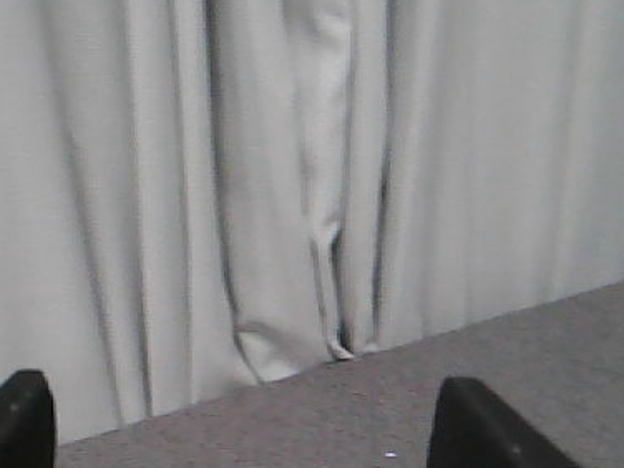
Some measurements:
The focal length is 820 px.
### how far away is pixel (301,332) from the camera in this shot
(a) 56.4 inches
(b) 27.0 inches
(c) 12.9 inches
(b) 27.0 inches

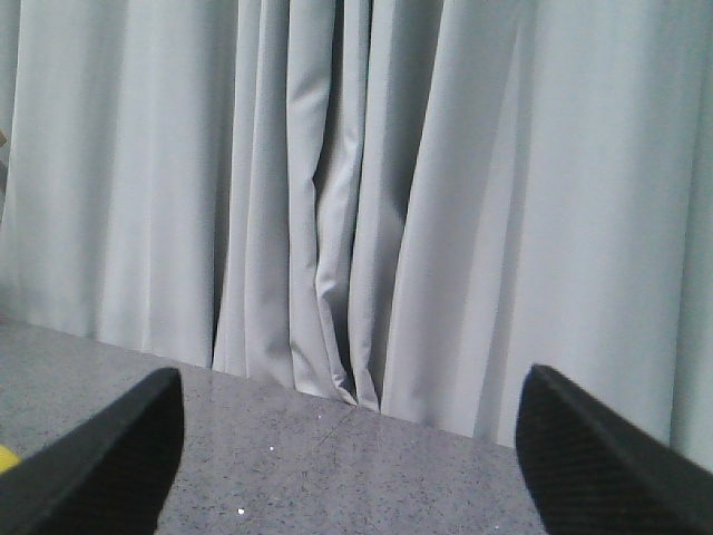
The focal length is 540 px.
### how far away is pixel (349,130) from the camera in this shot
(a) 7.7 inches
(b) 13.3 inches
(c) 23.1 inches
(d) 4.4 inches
(c) 23.1 inches

